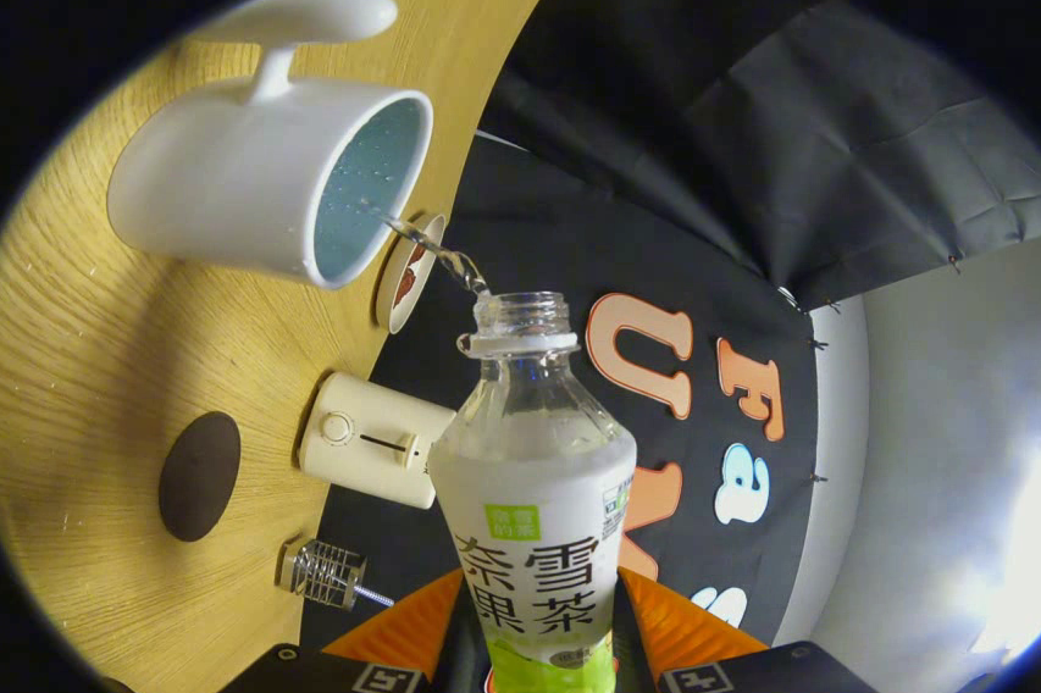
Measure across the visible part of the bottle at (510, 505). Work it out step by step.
Real size ≈ 4.6 cm
Opposite edges: (438, 498), (623, 516)
Apparent size = √((623 - 438)² + (516 - 498)²) = 186 px
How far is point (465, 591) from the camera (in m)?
0.12
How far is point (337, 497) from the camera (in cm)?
52.6
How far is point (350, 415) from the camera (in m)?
0.32
